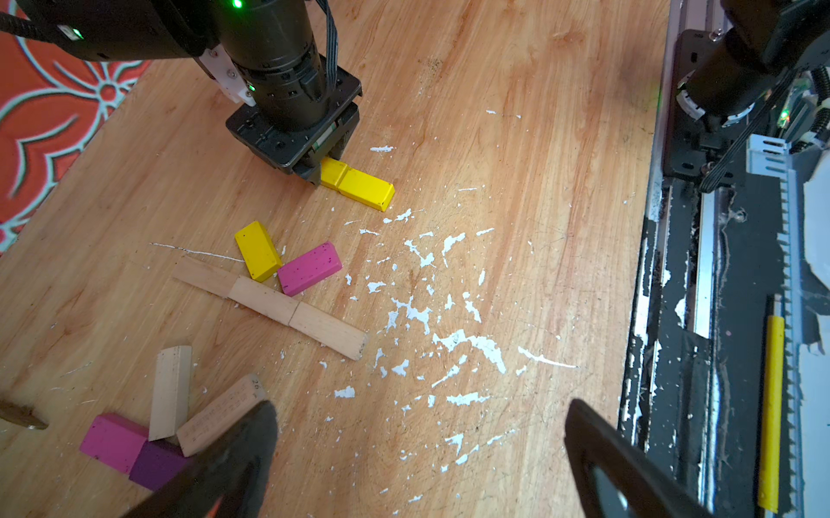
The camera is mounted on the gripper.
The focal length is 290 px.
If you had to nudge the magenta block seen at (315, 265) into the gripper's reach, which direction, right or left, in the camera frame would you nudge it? right
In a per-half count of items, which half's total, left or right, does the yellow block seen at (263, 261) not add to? right
